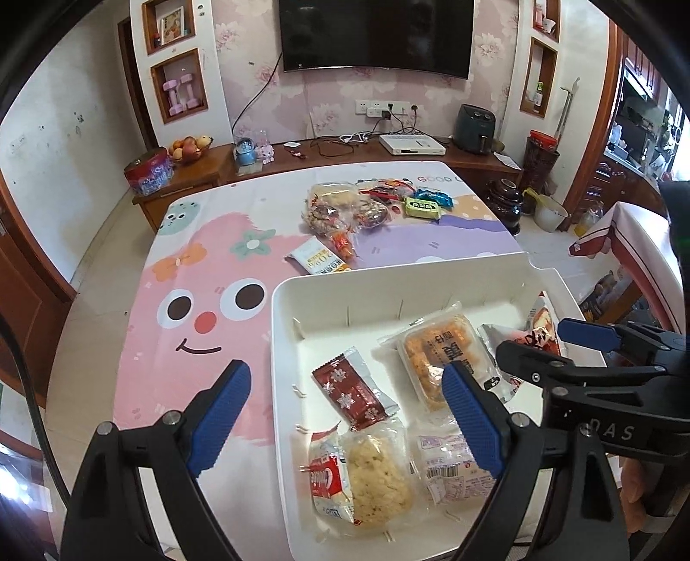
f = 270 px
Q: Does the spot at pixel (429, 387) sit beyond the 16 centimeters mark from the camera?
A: Yes
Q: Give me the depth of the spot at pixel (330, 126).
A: Roughly 137.0 centimeters
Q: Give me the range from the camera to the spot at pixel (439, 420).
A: Roughly 21.1 centimeters
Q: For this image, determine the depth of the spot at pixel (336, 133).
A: Roughly 141.1 centimeters
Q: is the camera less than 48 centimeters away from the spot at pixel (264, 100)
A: No
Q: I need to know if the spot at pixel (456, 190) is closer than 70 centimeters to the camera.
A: Yes
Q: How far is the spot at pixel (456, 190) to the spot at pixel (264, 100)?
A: Roughly 129.0 centimeters
